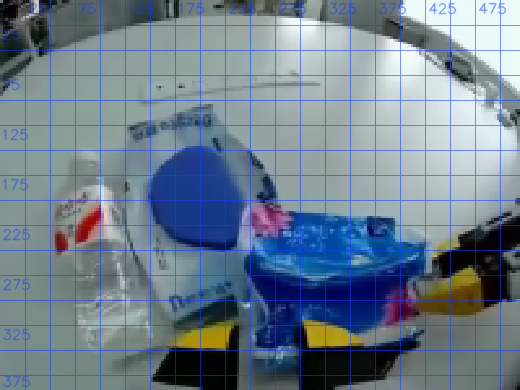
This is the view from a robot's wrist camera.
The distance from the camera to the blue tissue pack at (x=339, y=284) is 5.3 inches.
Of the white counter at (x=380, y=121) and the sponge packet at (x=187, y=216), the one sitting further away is the white counter.
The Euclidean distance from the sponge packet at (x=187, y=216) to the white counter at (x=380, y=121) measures 12.8 inches.
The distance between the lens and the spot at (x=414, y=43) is 63.9 inches.
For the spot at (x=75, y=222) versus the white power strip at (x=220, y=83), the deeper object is the white power strip at (x=220, y=83).
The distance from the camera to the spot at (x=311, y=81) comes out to 15.8 inches.
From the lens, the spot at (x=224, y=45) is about 18.8 inches away.
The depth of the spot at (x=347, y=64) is 19.8 inches.
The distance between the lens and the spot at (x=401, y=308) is 5.6 inches.
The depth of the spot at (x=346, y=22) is 42.3 inches.
